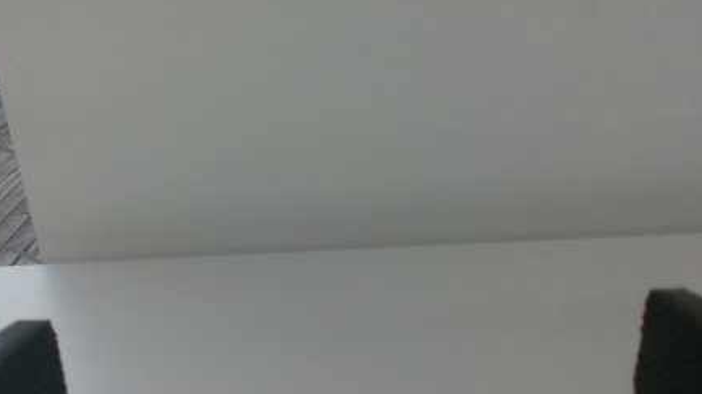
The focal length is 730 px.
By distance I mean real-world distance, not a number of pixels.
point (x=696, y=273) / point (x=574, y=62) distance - 18.5 centimeters
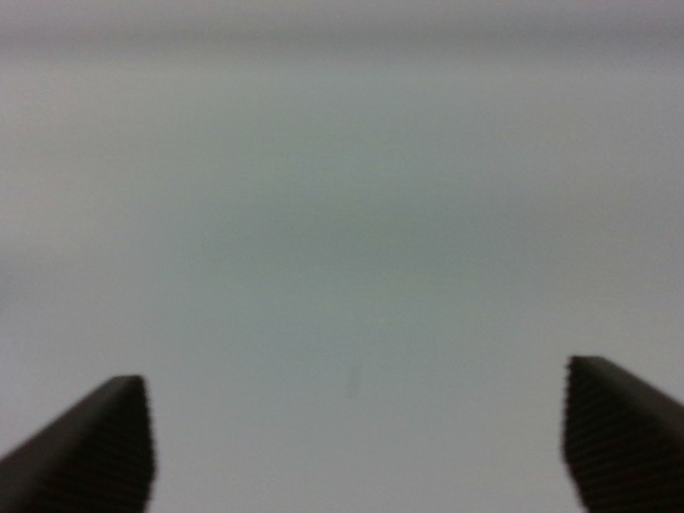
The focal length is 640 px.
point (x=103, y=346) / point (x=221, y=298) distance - 8.1 centimeters
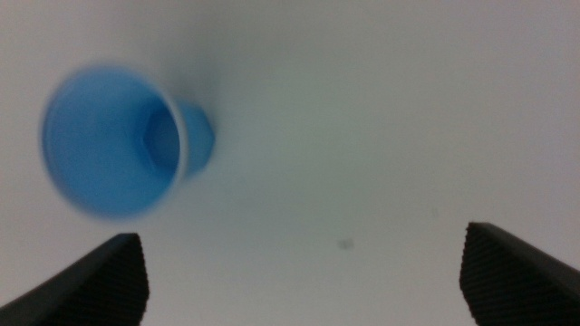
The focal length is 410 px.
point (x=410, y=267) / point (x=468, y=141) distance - 8.3 centimeters
